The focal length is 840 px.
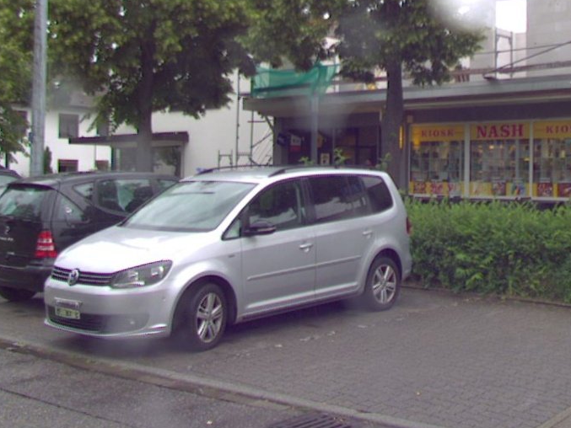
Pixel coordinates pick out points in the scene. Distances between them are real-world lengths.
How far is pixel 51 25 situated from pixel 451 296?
16.1m

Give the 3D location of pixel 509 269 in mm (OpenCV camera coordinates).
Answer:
(2803, 672, 10403)

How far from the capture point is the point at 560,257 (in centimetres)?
1005

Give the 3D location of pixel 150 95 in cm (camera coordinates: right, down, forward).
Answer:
(-372, -324, 2373)

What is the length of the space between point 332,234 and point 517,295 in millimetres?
2856

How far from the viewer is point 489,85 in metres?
21.0

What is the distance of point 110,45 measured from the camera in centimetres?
2069

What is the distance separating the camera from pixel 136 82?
24.4 metres

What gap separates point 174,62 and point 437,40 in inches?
304

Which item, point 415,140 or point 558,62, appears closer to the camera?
point 558,62

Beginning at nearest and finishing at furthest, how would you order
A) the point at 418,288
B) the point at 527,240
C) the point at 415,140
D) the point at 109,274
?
the point at 109,274, the point at 527,240, the point at 418,288, the point at 415,140

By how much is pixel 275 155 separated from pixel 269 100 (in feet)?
5.98

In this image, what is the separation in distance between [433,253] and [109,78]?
15.7 metres

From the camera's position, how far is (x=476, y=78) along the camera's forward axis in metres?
22.7

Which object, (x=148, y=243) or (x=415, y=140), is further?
(x=415, y=140)

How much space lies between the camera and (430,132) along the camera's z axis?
24.3 metres

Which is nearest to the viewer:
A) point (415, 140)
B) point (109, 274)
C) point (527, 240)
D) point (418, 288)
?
point (109, 274)

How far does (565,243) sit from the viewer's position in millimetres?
10100

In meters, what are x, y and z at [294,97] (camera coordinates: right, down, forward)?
(0.33, -3.73, 27.57)

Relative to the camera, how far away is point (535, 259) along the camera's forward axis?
1030cm

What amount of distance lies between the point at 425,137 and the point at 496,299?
577 inches

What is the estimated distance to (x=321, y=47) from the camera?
751 inches
